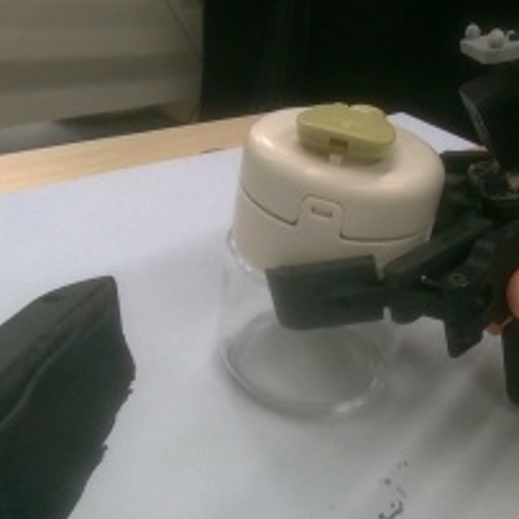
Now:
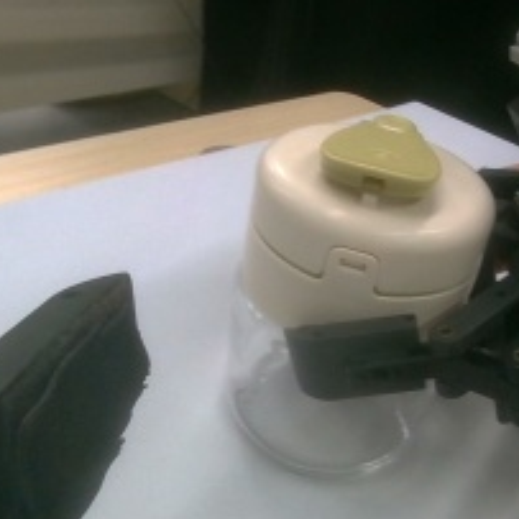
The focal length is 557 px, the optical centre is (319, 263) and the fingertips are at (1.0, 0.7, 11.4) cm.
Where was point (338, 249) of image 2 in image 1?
[309, 199]
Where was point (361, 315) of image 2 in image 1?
[329, 257]
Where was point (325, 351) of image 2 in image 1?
[299, 286]
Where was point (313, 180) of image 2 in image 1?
[291, 146]
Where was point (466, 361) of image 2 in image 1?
[414, 289]
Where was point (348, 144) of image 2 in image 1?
[320, 115]
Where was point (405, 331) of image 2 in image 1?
[364, 266]
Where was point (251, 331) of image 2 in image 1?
[241, 299]
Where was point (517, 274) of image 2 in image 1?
[462, 225]
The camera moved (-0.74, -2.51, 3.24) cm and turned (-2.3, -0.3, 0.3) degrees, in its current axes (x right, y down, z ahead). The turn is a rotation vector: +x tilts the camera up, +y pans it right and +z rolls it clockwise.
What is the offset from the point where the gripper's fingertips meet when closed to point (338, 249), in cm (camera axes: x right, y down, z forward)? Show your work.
Match in image 1: (309, 199)
Lens distortion: small
Corrected for the turn = (309, 199) rotated by (2.3, 0.3, -0.3) degrees = (311, 176)
Shift in y = 176 - 249 = -73 px
Pixels from centre = 176 - 263 = -87 px
Depth = (focal length * move down - pixels from centre * move ahead) / shift = (557 * (-2.51) - (-87) * 3.24) / (-73) = (-1398.07 - (-281.88)) / (-73) = -1116.19 / (-73) = 15.3 cm
Right of the camera = (x - centre x) * depth / focal length = (338 - 319) * 15.3 / 557 = 0.5 cm
Down from the camera = (y - centre y) * depth / focal length = (249 - 263) * 15.3 / 557 = -0.4 cm
From the fingertips = (right, down, depth) - fingertips = (0.5, -0.4, 15.3) - (1.0, 0.7, 11.4) = (-0.5, -1.1, 3.9) cm
If I closed now, would that point be between the fingertips? no
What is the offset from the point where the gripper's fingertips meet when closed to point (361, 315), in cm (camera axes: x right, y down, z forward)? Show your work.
Match in image 1: (329, 257)
Lens distortion: small
Corrected for the turn = (329, 257) rotated by (2.3, 0.3, -0.3) degrees = (332, 235)
Shift in y = 235 - 315 = -80 px
Pixels from centre = 235 - 263 = -28 px
Depth = (focal length * move down - pixels from centre * move ahead) / shift = (557 * (-2.51) - (-28) * 3.24) / (-80) = (-1398.07 - (-90.72)) / (-80) = -1307.35 / (-80) = 16.3 cm
Right of the camera = (x - centre x) * depth / focal length = (361 - 319) * 16.3 / 557 = 1.2 cm
Down from the camera = (y - centre y) * depth / focal length = (315 - 263) * 16.3 / 557 = 1.5 cm
From the fingertips = (right, down, depth) - fingertips = (1.2, 1.5, 16.3) - (1.0, 0.7, 11.4) = (0.2, 0.8, 4.9) cm
If I closed now, would that point be between the fingertips? no
